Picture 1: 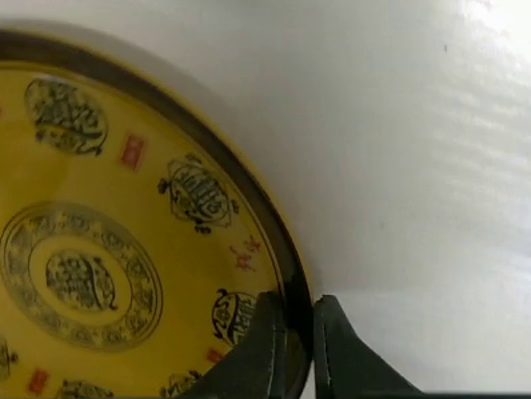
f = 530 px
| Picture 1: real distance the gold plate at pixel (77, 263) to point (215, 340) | 0.05 metres |
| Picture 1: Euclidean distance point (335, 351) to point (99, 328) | 0.10 metres |
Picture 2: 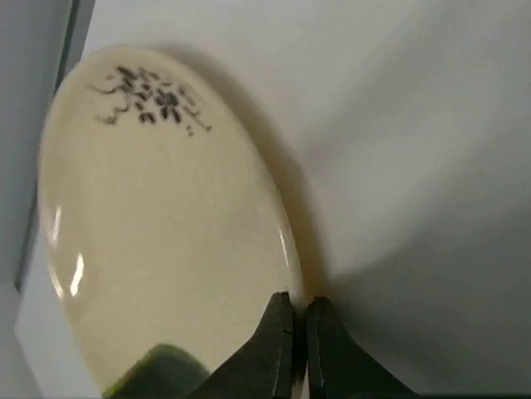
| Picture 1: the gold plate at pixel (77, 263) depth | 0.16 metres |
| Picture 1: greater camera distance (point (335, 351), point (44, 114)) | point (44, 114) |
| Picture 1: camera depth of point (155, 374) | 0.17 metres |
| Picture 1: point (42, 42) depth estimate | 0.14 metres |
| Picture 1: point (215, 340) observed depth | 0.16 metres |
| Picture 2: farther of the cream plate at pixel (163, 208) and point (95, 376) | point (95, 376) |
